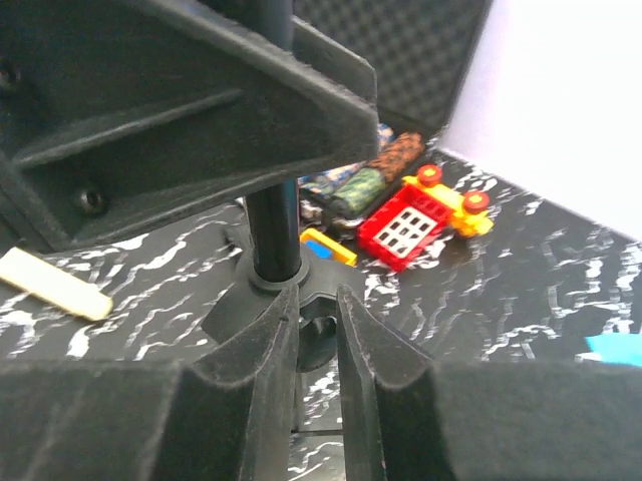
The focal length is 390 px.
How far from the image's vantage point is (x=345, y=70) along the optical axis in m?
0.112

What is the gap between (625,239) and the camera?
495 mm

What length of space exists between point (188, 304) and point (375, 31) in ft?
1.450

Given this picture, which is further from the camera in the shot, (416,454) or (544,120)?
(544,120)

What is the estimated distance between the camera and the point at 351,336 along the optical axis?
96mm

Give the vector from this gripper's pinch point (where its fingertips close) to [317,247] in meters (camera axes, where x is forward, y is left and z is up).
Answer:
(0.285, 0.003, 0.017)

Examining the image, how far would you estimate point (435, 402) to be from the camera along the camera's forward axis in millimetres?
32

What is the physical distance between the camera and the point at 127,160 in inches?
3.70

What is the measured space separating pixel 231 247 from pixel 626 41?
478 mm

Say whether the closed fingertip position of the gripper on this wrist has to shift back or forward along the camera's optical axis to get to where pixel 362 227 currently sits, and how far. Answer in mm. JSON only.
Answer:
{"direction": "forward", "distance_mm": 312}

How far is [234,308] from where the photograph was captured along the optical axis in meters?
0.153

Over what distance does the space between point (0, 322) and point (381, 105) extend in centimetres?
55.3

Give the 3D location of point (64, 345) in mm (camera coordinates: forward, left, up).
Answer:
(388, 256, -101)

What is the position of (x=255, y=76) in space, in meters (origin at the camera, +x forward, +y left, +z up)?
(0.084, 0.014, 0.036)

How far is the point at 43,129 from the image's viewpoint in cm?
8.5

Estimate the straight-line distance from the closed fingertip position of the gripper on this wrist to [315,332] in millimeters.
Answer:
14

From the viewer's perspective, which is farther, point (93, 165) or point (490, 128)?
point (490, 128)

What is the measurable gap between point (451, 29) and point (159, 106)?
1.643 feet

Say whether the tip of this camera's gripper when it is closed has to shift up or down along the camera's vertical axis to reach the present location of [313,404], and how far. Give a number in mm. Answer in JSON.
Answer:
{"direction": "down", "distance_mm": 126}

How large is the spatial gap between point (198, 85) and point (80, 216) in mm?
43

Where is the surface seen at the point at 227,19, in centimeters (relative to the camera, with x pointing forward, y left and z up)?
(8.2, 2.0, 4.7)

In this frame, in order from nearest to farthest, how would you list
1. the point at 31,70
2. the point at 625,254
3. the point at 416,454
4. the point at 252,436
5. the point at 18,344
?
1. the point at 416,454
2. the point at 252,436
3. the point at 31,70
4. the point at 18,344
5. the point at 625,254

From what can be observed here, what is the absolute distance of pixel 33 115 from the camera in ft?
0.273

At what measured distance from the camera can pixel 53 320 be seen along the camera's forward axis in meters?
0.406

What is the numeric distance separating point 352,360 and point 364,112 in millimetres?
56

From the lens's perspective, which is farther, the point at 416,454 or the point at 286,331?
the point at 286,331

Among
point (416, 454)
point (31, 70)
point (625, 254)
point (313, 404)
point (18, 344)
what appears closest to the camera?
point (416, 454)
